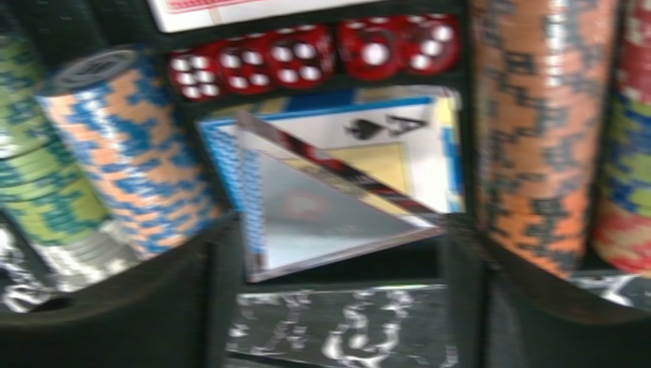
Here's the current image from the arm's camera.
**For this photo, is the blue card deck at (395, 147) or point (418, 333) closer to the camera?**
blue card deck at (395, 147)

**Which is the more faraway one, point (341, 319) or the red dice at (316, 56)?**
point (341, 319)

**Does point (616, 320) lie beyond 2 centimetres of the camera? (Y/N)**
Y

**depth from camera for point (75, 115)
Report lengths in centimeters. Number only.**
15.1

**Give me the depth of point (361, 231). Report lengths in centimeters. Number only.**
15.0

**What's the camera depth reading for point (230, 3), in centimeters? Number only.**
14.3

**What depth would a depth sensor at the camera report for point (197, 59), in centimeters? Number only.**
15.4

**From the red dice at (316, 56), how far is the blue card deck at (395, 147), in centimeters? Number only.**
4.2

